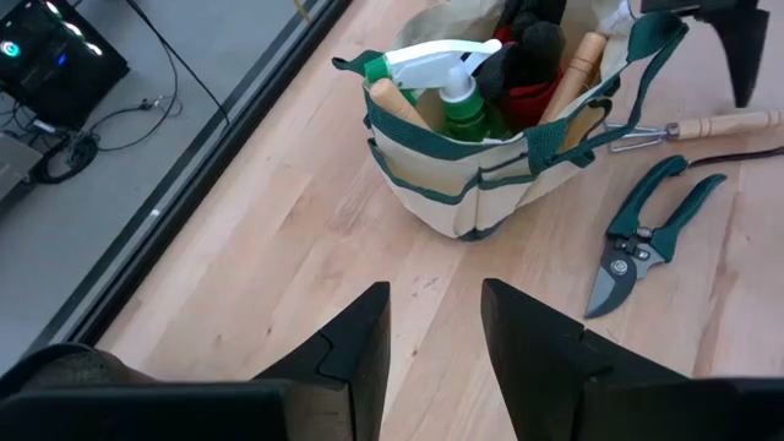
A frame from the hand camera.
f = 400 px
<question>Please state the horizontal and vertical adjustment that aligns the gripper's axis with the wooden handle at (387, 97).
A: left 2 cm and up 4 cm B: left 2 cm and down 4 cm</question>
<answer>A</answer>
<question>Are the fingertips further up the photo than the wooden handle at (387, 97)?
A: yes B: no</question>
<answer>B</answer>
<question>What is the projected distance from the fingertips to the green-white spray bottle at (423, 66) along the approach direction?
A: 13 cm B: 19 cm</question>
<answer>B</answer>
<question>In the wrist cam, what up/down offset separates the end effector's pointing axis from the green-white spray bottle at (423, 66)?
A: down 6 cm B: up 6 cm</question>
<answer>B</answer>
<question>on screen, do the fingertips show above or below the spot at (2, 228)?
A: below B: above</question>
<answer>A</answer>
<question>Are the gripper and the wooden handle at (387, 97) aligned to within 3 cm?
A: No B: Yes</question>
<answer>A</answer>
